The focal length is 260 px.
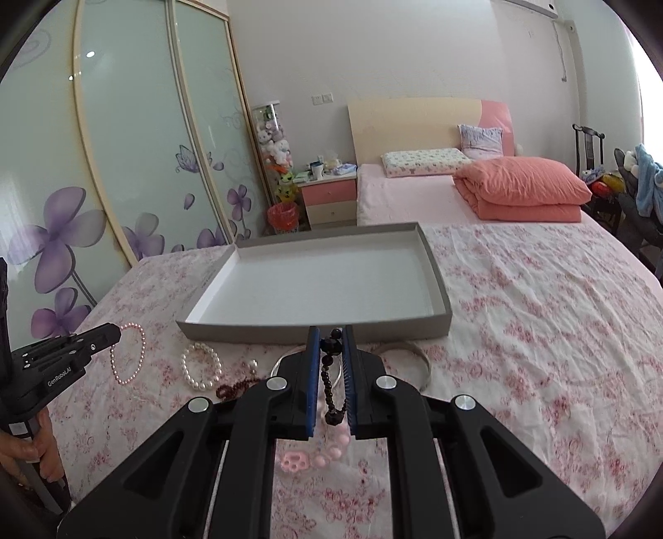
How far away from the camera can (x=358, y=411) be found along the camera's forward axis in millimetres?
65

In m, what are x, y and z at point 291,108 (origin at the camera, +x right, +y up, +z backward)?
(-0.347, 1.417, -1.922)

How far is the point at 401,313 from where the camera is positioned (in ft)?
0.923

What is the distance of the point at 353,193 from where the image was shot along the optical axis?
6.431 ft

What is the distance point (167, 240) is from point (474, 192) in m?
1.627

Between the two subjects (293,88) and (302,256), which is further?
(293,88)

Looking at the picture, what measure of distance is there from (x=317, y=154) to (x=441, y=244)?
2.037m

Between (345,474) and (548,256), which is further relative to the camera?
(548,256)

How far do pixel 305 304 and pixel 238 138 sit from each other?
2029 mm

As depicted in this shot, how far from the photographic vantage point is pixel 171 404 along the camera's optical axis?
0.218 meters

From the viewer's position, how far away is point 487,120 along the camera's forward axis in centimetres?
165.8

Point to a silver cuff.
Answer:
[421,354]

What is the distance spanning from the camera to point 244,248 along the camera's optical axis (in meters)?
0.455

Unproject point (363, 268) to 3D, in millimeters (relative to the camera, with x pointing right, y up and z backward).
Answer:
(47, 0, -367)

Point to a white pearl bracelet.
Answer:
[202,367]

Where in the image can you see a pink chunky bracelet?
(327, 454)

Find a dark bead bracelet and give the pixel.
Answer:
[330,373]

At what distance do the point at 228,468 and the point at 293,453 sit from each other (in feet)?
0.533

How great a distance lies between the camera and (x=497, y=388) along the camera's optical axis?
0.582 feet

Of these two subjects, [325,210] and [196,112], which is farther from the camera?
[325,210]

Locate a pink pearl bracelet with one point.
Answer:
[129,353]

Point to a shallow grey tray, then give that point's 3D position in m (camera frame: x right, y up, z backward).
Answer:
[269,334], at (-0.066, -0.070, -0.265)

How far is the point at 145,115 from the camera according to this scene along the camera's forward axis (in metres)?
0.892
